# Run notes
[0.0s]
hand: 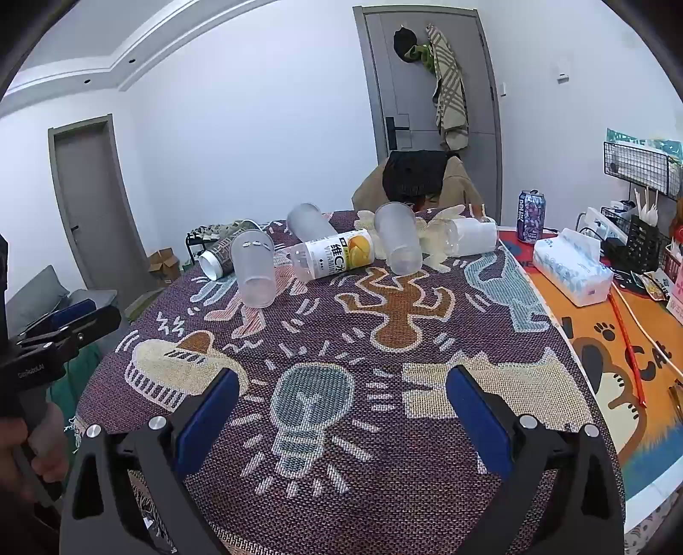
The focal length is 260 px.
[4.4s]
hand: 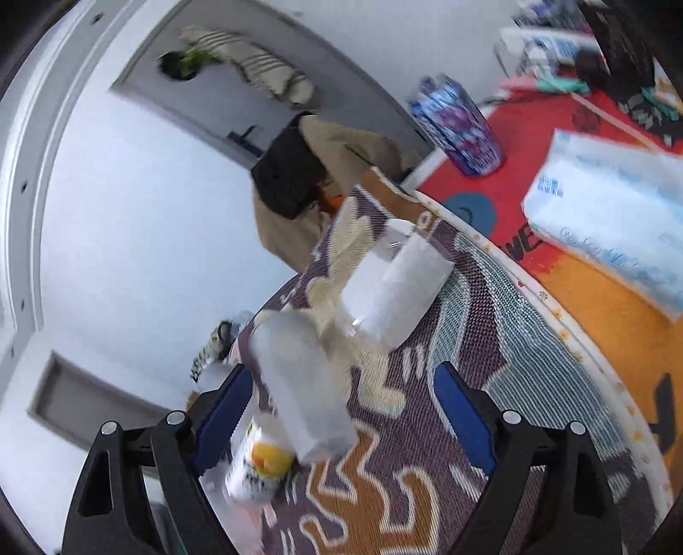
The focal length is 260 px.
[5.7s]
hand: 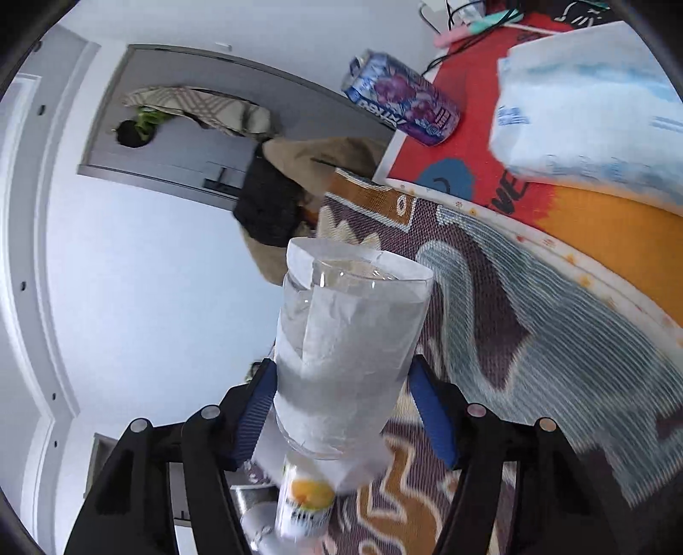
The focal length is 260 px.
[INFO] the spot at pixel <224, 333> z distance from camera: 173.3 centimeters
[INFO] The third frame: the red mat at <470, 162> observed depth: 18.9 centimeters
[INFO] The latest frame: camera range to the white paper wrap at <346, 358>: 9.8 centimeters
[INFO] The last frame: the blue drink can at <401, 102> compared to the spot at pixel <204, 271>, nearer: The blue drink can at <401, 102>
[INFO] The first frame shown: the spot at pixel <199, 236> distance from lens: 197.9 centimeters
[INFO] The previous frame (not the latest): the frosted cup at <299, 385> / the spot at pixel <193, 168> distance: 155.0 centimeters
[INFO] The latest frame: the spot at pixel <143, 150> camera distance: 101.9 centimeters
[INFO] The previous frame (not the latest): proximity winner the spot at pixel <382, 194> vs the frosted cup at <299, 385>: The frosted cup at <299, 385>
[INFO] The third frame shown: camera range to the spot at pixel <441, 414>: 7.6 centimeters
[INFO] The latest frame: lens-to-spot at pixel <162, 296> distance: 146.1 centimeters
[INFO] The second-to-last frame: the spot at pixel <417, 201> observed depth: 29.8 centimeters
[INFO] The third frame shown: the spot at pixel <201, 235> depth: 139.5 centimeters
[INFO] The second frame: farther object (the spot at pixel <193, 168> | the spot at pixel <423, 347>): The spot at pixel <193, 168>
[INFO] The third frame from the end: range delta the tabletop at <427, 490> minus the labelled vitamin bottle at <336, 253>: -26.7 centimeters
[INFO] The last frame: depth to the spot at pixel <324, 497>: 19.5 centimeters
